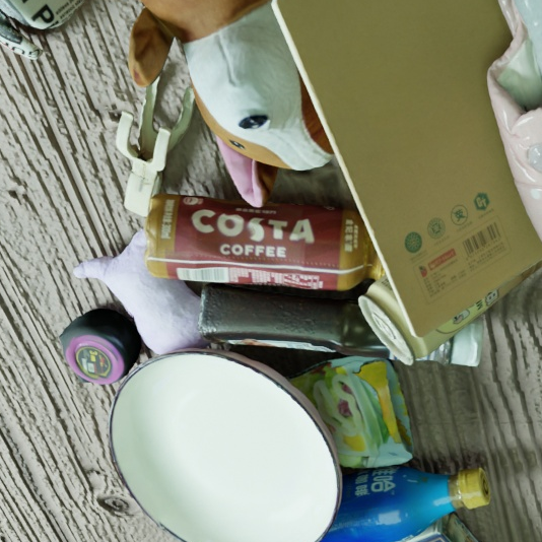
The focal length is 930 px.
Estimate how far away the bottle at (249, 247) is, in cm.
63.1
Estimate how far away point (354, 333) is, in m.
0.635
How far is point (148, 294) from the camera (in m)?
0.672
